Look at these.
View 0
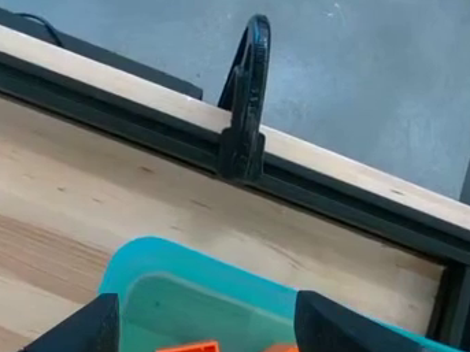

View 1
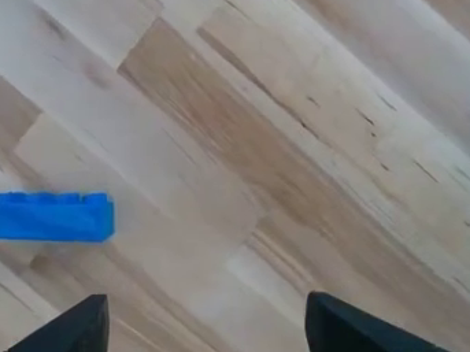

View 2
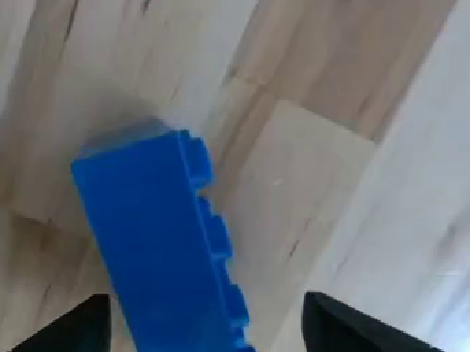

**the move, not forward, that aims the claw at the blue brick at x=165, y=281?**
left 0.5 inches and up 0.6 inches

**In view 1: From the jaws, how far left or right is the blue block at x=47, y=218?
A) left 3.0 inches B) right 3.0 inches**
A

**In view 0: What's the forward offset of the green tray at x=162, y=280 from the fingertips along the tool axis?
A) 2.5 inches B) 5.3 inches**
B

